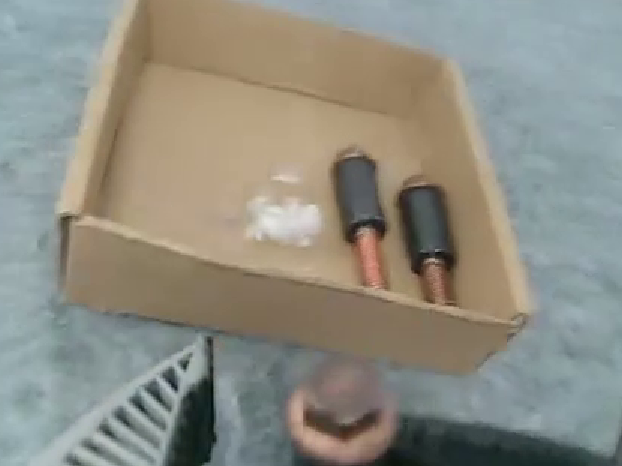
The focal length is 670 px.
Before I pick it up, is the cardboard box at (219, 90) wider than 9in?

Nope.

